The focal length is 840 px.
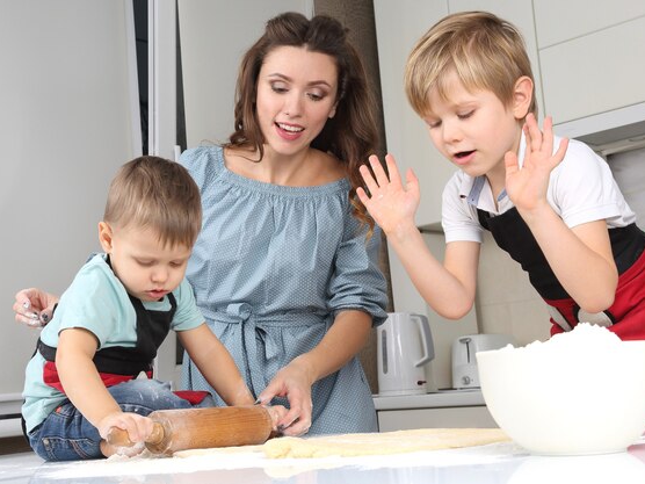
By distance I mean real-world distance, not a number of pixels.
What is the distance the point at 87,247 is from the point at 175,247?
1425 mm

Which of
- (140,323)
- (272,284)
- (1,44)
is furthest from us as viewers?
(1,44)

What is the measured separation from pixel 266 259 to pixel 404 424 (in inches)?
41.7

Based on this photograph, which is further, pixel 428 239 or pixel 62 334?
pixel 428 239

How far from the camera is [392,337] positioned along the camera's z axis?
2.76 meters

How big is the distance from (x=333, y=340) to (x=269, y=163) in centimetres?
43

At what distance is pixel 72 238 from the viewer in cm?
250

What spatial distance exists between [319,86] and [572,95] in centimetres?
107

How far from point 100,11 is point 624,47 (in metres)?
1.58

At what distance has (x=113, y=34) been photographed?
267cm

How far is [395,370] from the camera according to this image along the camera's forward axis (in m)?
2.72

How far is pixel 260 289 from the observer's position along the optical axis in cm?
167

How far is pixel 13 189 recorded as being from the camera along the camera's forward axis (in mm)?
2387

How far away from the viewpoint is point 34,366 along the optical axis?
1.17 m

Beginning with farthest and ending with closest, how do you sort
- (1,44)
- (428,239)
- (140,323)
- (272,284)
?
(428,239), (1,44), (272,284), (140,323)

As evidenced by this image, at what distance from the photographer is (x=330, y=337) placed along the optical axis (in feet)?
5.26

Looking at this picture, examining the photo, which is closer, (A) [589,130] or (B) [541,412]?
(B) [541,412]

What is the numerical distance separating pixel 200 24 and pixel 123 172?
1.50 metres

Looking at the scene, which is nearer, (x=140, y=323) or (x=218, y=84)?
(x=140, y=323)

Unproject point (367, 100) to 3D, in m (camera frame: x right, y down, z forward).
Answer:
(0.10, -0.31, 1.81)

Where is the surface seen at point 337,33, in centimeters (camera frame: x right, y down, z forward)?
(3, -44, 176)

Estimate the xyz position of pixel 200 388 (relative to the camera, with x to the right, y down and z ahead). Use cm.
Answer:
(-24, 29, 164)

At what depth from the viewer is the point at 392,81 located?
2974mm
